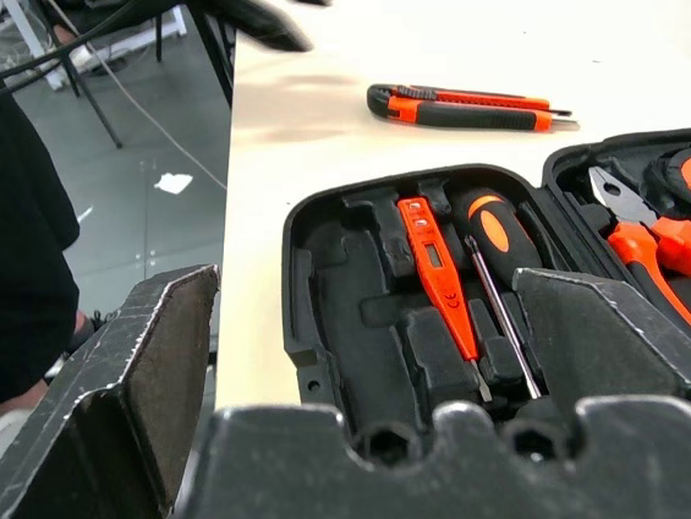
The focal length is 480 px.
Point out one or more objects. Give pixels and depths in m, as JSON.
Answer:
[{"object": "slim orange tester screwdriver", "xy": [434, 263], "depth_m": 0.249}, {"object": "black-orange screwdriver", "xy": [493, 233], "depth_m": 0.257}]

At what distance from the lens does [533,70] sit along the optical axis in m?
0.413

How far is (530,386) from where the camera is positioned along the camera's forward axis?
203 millimetres

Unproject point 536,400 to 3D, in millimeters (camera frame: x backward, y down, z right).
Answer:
(-194, 56, 76)

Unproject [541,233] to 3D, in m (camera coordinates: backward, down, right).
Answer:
(-0.257, -0.014, 0.102)

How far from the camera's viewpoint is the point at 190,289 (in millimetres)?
84

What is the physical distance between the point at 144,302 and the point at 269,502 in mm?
40

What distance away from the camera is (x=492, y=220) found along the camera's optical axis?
263 millimetres

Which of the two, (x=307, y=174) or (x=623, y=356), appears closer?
(x=623, y=356)

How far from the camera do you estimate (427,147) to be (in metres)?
0.354

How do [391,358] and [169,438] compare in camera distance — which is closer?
[169,438]

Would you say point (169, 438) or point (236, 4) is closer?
point (169, 438)

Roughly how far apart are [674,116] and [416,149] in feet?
0.601

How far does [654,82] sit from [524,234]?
0.749 ft

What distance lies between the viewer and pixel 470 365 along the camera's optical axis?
210 mm

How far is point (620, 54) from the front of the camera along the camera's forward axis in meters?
0.416

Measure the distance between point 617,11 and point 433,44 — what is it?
18.4 centimetres

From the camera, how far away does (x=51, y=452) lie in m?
0.052
